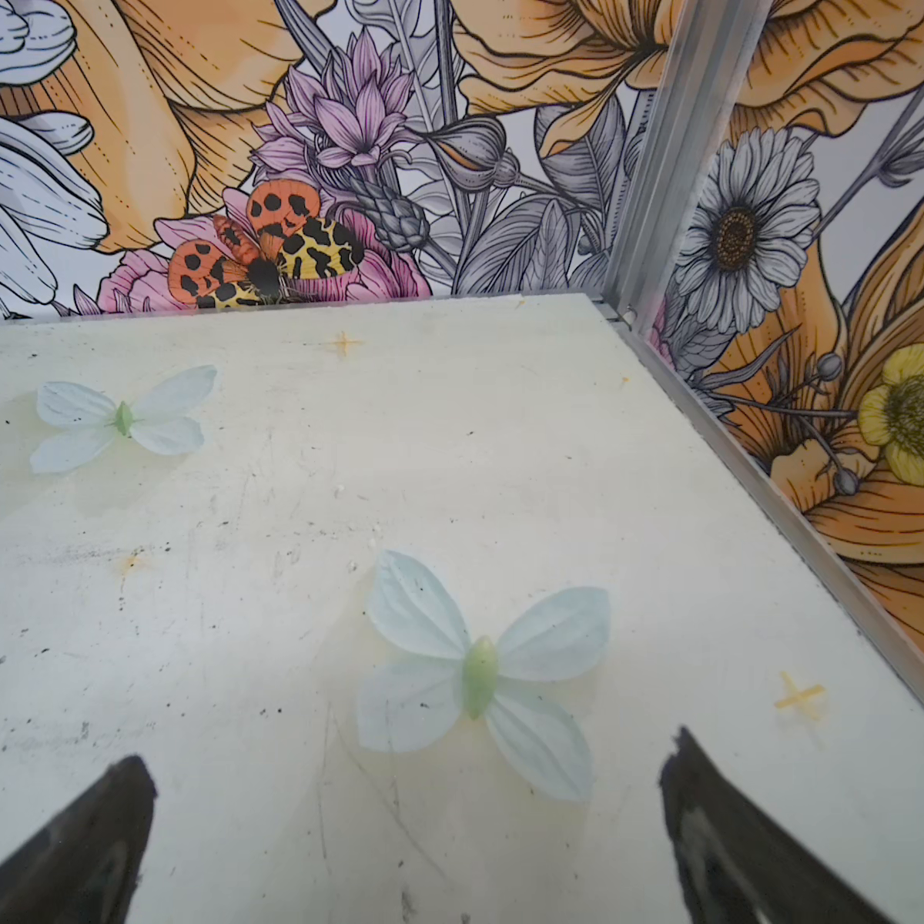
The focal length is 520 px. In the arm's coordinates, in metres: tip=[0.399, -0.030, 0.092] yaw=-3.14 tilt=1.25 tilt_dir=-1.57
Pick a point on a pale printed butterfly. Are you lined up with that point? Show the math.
Pale printed butterfly: at (483, 672)
Going straight down, the gripper lands at: (400, 883)
Offset right in the picture ~ 0.032 m
Offset up in the picture ~ 0.064 m
Picture right, in the arm's axes = (cos(yaw), sin(yaw)) = (cos(-3.14), sin(-3.14)) = (-1.000, -0.002)
Picture up, in the arm's axes = (-sin(yaw), cos(yaw)) = (0.002, -1.000)
Move = offset right * picture right + offset up * picture up = 0.032 * (-1.000, -0.002) + 0.064 * (0.002, -1.000) = (-0.032, -0.064) m
New position = tip + move = (0.399, -0.030) + (-0.032, -0.064) = (0.367, -0.094) m
Distance to move = sqrt((-0.032)**2 + (-0.064)**2) = 0.072 m
Lined up (within 0.02 m)? 0.072 >= 0.02, so no
